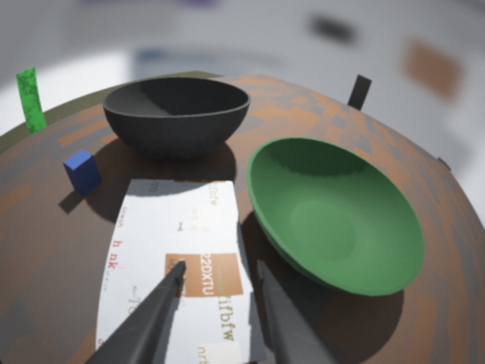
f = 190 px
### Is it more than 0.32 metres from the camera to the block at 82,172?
nope

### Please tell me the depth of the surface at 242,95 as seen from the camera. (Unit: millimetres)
232 millimetres

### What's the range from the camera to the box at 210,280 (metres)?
0.100 metres

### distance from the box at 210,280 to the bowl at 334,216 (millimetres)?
145 millimetres

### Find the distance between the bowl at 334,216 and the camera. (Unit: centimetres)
18.4 centimetres

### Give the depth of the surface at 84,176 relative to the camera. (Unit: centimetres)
14.0 centimetres

